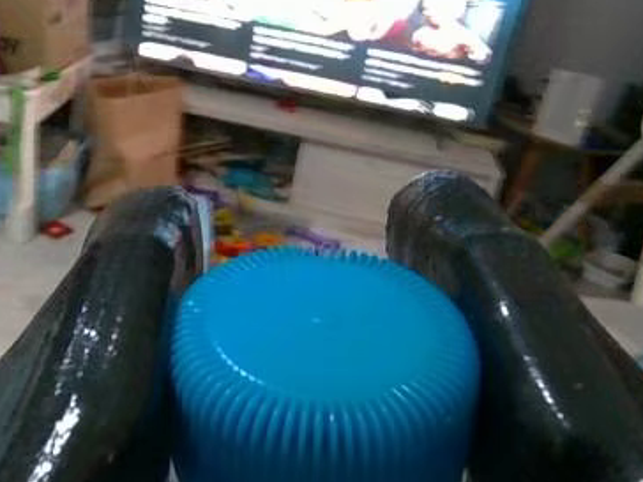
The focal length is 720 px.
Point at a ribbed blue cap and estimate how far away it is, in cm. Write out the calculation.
Location: (327, 369)
Endpoints: (179, 406), (474, 406)
Size in the image = 474 - 179 = 295 px
Actual size ≈ 2.7 cm
Depth = focal length · actual size / size in the image = 720 · 2.7 / 295 = 6.6 cm
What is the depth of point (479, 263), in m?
0.075
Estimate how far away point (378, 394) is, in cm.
6.1
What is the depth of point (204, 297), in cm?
7.3
